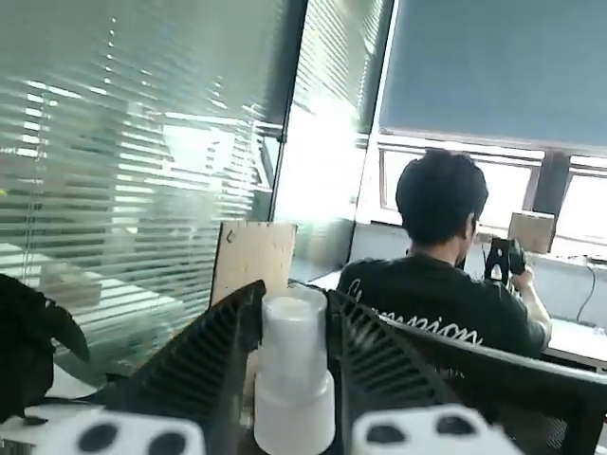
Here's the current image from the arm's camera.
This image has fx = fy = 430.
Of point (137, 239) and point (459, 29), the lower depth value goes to point (137, 239).
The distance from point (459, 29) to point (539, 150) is 0.7 m.
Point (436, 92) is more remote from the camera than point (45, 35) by 1.3 m.
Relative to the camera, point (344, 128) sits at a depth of 1.9 m.
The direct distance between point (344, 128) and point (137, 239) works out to 1.2 m.
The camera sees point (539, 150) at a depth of 1.9 m.
